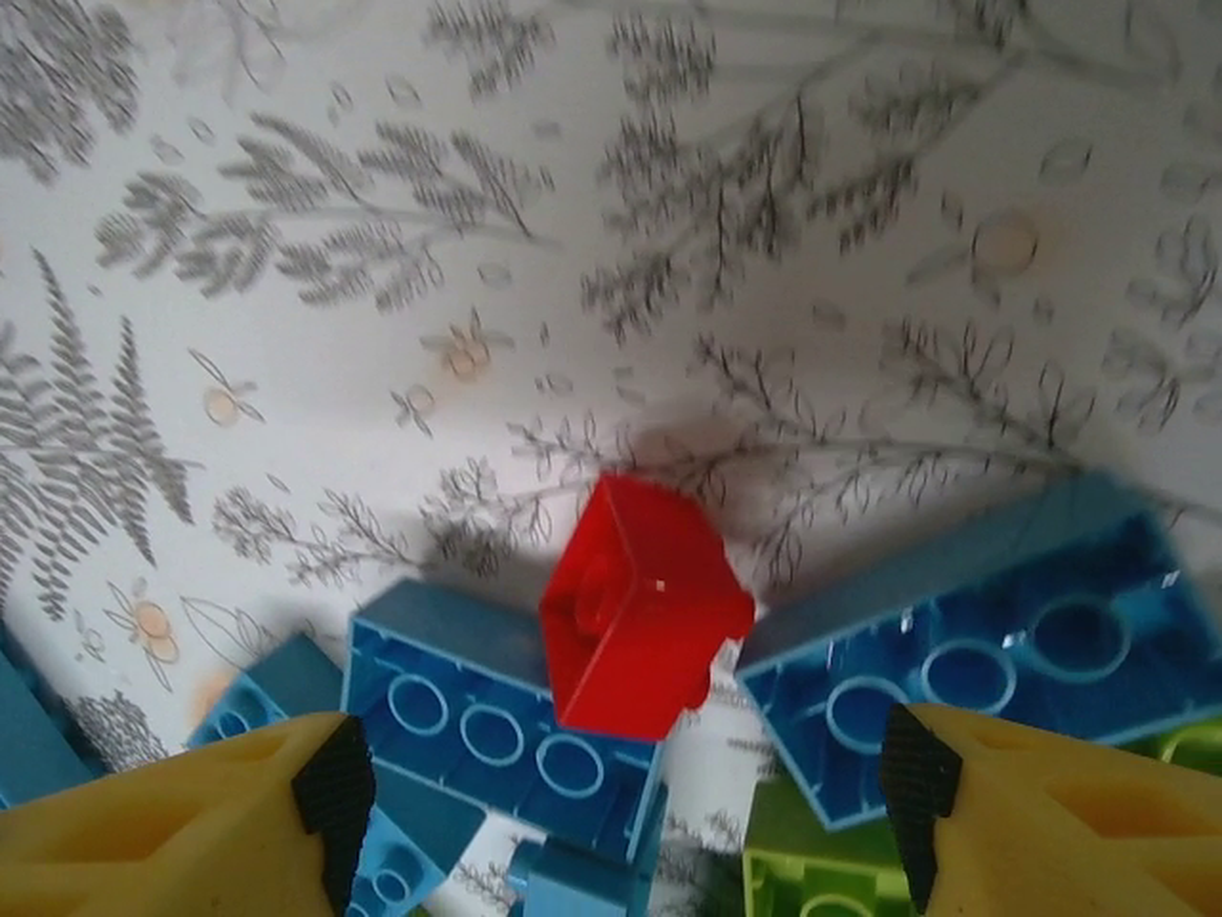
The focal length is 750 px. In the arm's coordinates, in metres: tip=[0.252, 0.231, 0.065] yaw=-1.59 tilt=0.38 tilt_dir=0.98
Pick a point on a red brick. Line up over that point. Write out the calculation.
Red brick: pixel (640, 602)
Where the gripper would land: (671, 657)
Offset right in the image ≈ -0.004 m
Offset up in the image ≈ 0.011 m
Image right, in the arm's axes = (cos(yaw), sin(yaw)) = (cos(-1.59), sin(-1.59)) = (-0.019, -1.000)
Image up, in the arm's axes = (-sin(yaw), cos(yaw)) = (1.000, -0.019)
Move = offset right · image right + offset up · image up = -0.004 · (-0.019, -1.000) + 0.011 · (1.000, -0.019) = (0.011, 0.004) m
Target = tip + move = (0.252, 0.231) + (0.011, 0.004) = (0.263, 0.235) m
Length of the move = √(0.011² + 0.004²) = 0.012 m
Lined up before the move (within 0.02 m)? 0.012 < 0.02, so yes
